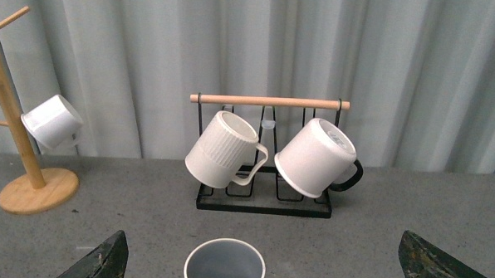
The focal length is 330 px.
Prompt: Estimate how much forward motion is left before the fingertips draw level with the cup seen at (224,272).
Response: The cup seen at (224,272) is 19.7 cm ahead.

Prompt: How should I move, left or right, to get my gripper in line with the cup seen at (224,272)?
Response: I'd say left.

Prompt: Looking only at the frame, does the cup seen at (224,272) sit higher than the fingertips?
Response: No.

